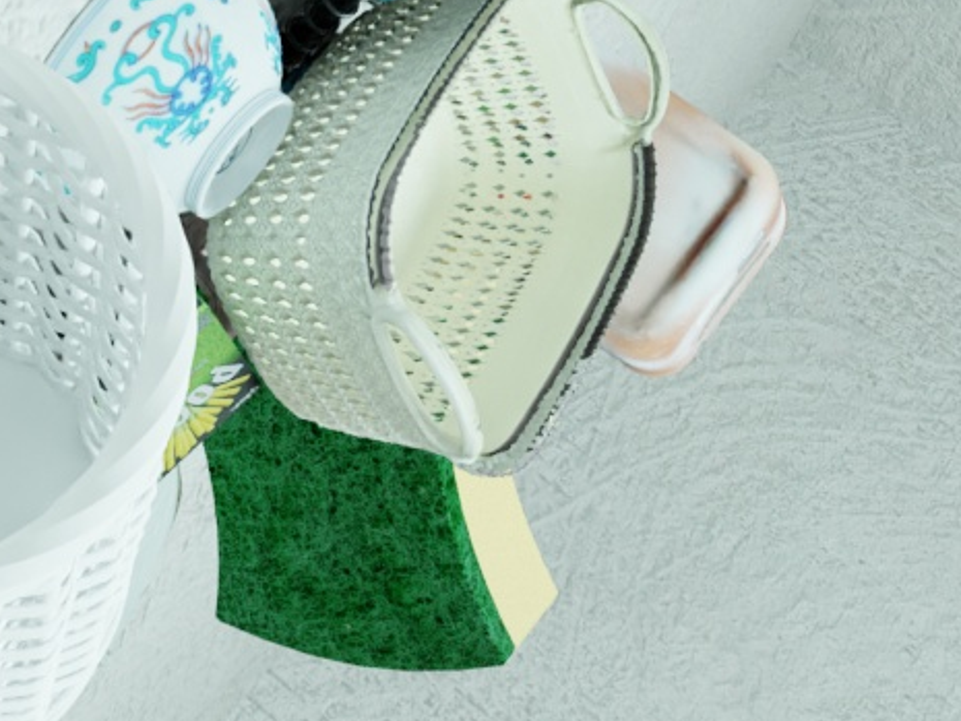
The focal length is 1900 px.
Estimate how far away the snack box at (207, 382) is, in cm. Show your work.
Edges: (210, 304), (165, 474)
Physical span across the line of sight: about 7.9 cm
Span in the image = sqrt((210 - 165)^2 + (474 - 304)^2) = 176 px
Depth = focal length * physical span / span in the image = 1900 * 7.9 / 176 = 85.3 cm
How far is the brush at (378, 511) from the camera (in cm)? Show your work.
Edges: (172, 437), (529, 634)
Physical span across the line of sight: about 23.6 cm
Span in the image = sqrt((529 - 172)^2 + (634 - 437)^2) = 408 px
Depth = focal length * physical span / span in the image = 1900 * 23.6 / 408 = 109.9 cm
